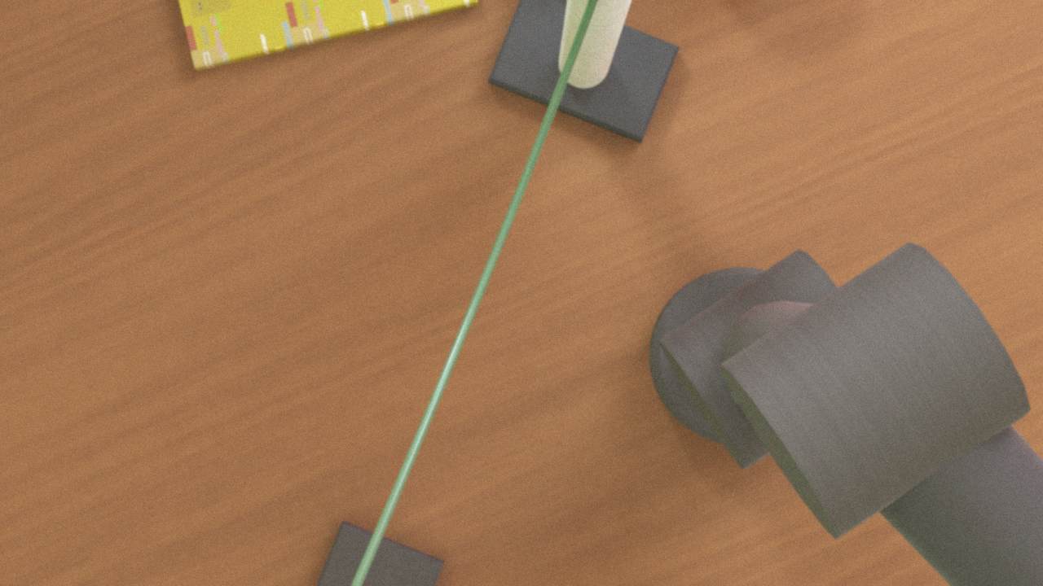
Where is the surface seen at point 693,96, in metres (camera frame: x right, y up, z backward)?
(0.101, 0.116, -1.097)

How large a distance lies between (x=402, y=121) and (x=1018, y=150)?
1.195ft

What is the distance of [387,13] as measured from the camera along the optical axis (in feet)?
3.570

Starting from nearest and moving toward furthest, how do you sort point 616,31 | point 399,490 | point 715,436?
point 399,490, point 616,31, point 715,436

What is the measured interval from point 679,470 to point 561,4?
0.926 feet

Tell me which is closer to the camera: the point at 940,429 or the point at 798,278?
the point at 940,429

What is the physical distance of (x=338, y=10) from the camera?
1088 millimetres

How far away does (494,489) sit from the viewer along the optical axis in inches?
43.00

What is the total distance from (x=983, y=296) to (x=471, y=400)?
0.308m

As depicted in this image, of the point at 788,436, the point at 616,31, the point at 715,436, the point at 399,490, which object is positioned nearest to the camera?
the point at 788,436

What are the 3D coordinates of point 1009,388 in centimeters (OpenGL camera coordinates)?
(17.5, -3.4, -66.6)

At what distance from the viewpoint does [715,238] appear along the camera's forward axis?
43.13 inches

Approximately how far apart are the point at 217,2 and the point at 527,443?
316 mm

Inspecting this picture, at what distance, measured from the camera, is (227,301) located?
1094mm

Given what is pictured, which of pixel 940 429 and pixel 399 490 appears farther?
pixel 399 490

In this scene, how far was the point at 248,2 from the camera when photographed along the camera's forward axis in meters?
1.088

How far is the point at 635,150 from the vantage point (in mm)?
1097

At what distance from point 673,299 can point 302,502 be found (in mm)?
248

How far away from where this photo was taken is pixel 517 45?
42.64 inches

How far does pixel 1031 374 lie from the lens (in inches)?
43.07

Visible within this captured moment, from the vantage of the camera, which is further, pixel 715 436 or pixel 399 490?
pixel 715 436

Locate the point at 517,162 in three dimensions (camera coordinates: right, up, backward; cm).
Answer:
(-0.3, 7.7, -109.6)

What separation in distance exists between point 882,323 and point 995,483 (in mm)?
78
